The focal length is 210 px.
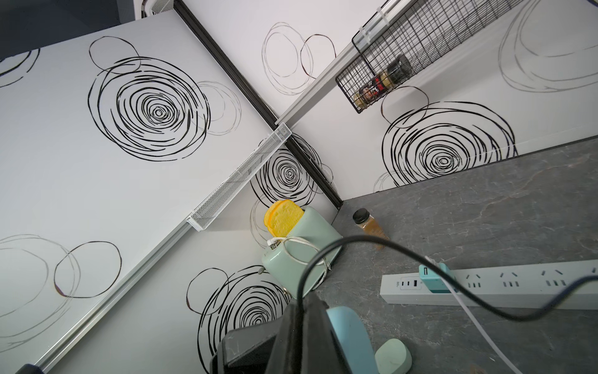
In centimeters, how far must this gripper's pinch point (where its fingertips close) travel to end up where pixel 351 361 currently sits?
5.4

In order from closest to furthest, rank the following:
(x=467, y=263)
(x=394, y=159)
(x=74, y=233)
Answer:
(x=467, y=263) → (x=74, y=233) → (x=394, y=159)

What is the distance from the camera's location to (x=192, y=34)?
70.4cm

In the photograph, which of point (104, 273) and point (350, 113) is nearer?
point (104, 273)

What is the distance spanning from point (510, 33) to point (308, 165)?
64.0 centimetres

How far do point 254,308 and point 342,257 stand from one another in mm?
327

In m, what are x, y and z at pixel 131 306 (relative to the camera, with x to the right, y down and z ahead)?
(-0.399, 0.272, 0.508)

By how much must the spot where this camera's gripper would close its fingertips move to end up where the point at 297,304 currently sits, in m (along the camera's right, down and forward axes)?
(0.000, -0.005, -0.008)

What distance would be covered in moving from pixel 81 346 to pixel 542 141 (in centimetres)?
106.3

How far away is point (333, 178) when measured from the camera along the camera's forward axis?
0.87m

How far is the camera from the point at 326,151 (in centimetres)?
84.2

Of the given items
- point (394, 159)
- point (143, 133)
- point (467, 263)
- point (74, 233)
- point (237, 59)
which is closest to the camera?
point (467, 263)

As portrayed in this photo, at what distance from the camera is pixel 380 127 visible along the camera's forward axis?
662 millimetres

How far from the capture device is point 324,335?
6.9cm

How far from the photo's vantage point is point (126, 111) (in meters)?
0.56

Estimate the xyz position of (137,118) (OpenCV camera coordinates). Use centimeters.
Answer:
(-43.6, -17.4, 57.6)

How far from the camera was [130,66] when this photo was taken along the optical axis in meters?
0.58

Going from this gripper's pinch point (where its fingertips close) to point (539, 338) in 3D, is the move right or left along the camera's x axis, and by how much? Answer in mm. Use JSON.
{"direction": "right", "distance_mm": 324}

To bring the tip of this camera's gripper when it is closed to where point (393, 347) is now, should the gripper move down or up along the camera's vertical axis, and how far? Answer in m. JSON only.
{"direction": "down", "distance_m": 0.205}

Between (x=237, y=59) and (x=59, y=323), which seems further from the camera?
(x=237, y=59)

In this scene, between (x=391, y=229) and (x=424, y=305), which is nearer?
(x=424, y=305)

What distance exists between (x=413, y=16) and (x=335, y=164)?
47.2cm

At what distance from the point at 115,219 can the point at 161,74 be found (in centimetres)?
40.7

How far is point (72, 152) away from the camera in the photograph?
48.3cm

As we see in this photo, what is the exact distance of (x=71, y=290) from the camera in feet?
1.49

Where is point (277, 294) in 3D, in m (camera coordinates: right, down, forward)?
(-0.063, 0.352, 0.733)

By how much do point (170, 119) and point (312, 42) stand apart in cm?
47.0
